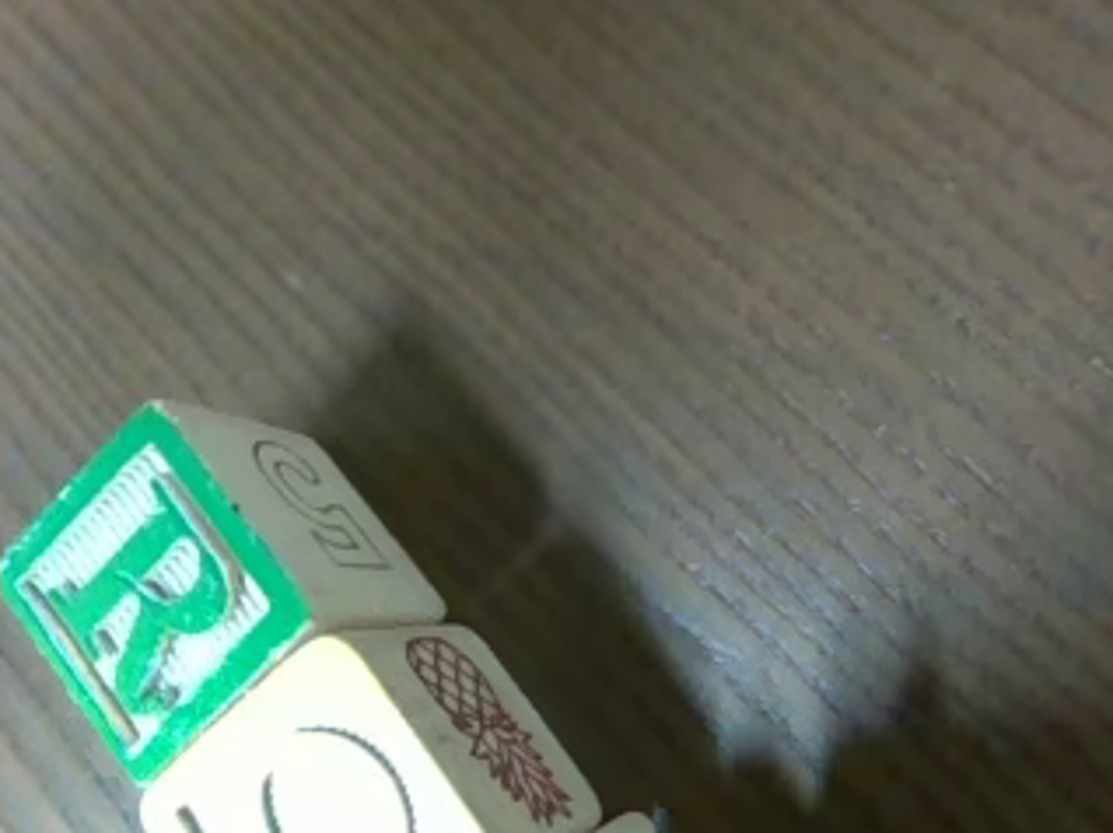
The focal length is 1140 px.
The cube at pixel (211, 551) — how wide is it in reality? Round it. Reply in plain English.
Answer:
For the cube at pixel (211, 551), the width is 4 centimetres.
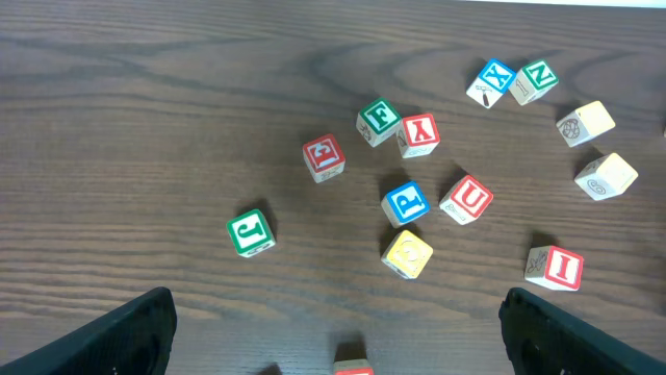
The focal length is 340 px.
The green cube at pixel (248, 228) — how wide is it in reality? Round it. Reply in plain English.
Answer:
For the green cube at pixel (248, 228), the width is 3 centimetres.
